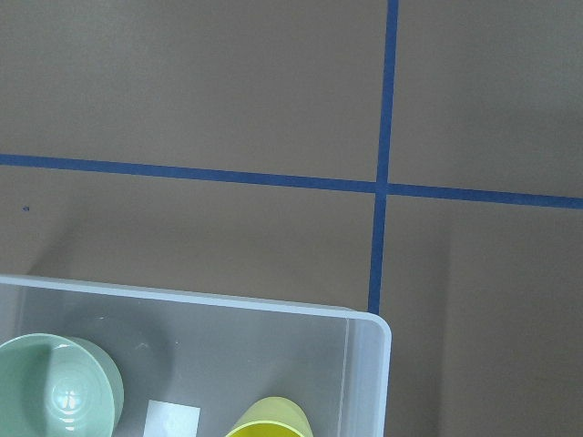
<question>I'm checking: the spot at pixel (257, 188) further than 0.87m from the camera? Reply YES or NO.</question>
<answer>NO</answer>
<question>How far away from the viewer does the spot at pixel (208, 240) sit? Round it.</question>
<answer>0.38m</answer>
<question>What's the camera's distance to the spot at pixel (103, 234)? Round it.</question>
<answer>0.38m</answer>
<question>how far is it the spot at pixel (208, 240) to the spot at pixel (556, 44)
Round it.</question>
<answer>0.36m</answer>
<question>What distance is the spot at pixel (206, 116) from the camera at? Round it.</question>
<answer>0.39m</answer>
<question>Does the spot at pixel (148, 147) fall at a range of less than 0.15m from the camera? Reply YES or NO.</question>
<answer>NO</answer>
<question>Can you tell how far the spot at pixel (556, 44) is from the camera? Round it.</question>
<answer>0.38m</answer>
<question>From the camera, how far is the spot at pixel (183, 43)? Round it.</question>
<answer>0.39m</answer>
